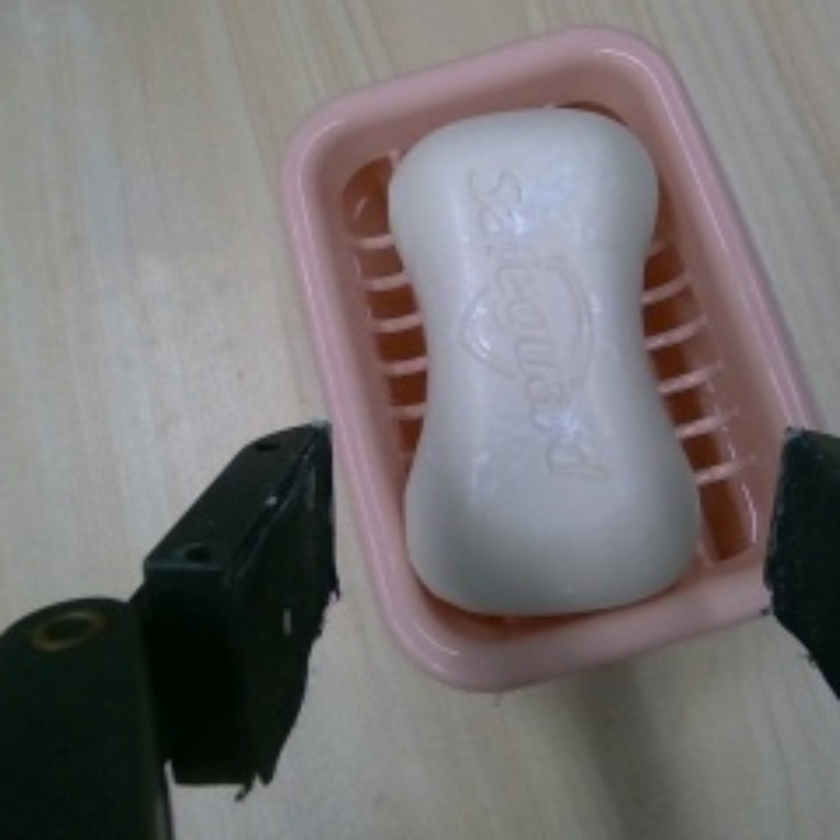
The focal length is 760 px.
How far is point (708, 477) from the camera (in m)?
0.152
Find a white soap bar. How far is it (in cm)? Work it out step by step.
Pixel: (544, 358)
Edges: (531, 110), (558, 613)
Apparent size = sqrt((558 - 531)**2 + (613 - 110)**2) = 504 px
Actual size ~ 9.0 cm
Depth = focal length * actual size / apparent size = 760 * 9.0 / 504 = 13.6 cm
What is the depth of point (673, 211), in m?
0.155
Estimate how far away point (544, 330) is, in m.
0.128
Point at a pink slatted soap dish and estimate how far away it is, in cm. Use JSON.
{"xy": [341, 173], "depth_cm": 15.5}
